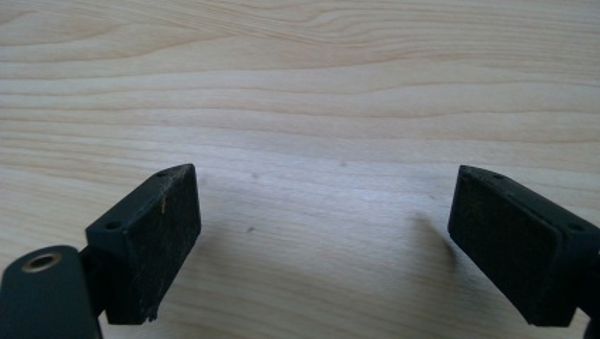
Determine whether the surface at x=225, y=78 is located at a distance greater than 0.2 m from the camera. no
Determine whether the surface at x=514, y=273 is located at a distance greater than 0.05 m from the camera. yes
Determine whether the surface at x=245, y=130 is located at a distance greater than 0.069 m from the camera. yes
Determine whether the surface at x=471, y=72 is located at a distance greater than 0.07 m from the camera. yes
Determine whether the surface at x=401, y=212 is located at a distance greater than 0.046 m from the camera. yes
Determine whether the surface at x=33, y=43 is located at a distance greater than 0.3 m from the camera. no
